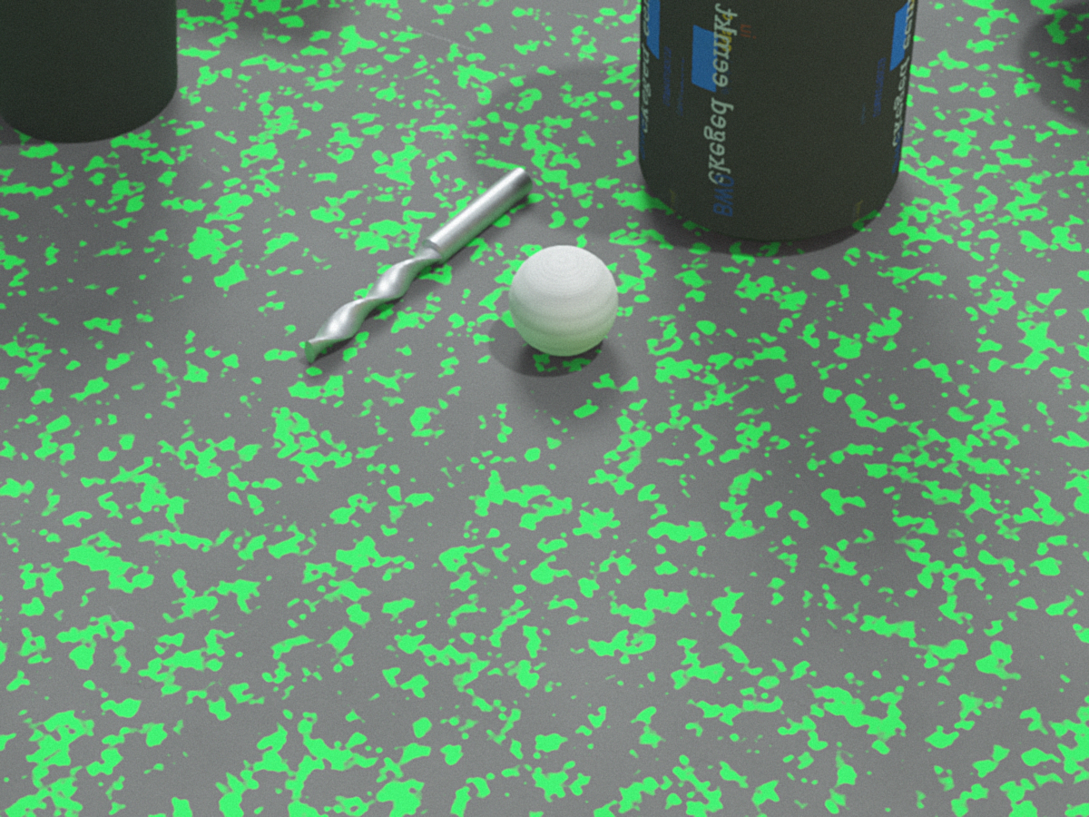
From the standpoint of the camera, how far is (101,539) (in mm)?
521

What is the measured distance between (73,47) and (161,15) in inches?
1.01

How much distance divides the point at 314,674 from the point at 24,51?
0.197 meters

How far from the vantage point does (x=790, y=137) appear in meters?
0.558

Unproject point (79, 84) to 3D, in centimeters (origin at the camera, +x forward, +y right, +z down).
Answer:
(60.6, -11.8, -8.2)

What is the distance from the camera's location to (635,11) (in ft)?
2.163

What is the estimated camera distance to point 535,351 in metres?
0.562

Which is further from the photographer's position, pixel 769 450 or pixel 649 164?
pixel 649 164

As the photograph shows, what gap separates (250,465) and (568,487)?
2.84 inches

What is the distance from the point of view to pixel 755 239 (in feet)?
1.907

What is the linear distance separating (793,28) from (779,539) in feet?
0.379

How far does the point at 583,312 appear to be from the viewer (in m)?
0.544

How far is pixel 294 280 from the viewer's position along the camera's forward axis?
0.581 metres

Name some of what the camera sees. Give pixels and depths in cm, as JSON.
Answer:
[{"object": "ball", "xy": [563, 300], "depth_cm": 54.2}]

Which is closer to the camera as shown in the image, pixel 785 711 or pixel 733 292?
pixel 785 711

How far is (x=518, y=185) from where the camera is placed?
1.957ft

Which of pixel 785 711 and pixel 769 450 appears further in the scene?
pixel 769 450

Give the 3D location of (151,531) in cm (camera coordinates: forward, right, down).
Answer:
(52.3, -8.6, 2.7)
